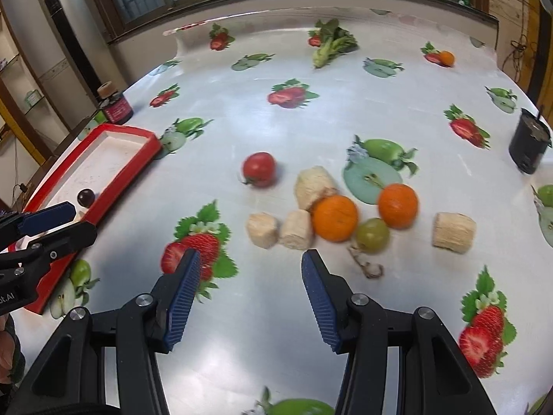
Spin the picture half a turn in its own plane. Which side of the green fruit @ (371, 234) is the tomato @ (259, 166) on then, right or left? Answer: right
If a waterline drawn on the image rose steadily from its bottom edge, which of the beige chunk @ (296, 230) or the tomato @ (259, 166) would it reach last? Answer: the tomato
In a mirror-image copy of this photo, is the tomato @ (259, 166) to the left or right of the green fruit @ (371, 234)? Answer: right
